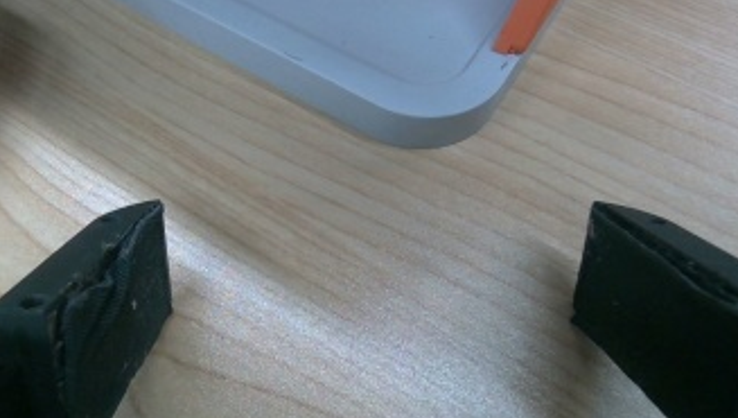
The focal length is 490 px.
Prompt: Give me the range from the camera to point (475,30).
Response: Around 0.124 m.

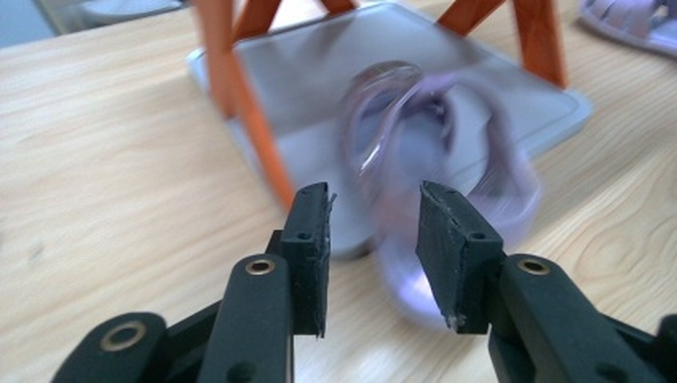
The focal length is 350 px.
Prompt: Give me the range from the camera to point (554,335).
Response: Around 0.051 m.

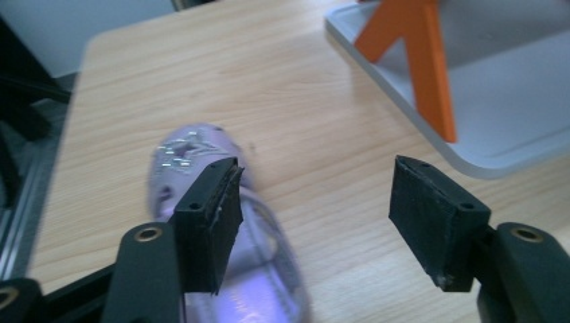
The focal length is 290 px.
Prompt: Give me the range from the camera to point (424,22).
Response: Around 0.183 m.

